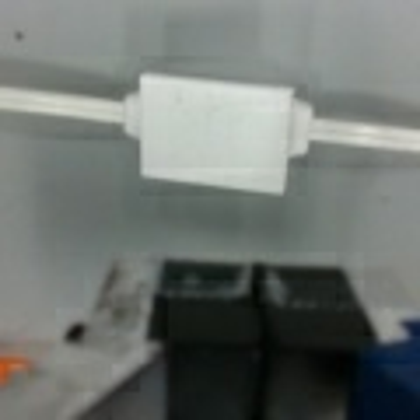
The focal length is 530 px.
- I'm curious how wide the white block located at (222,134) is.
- about 2.9 cm
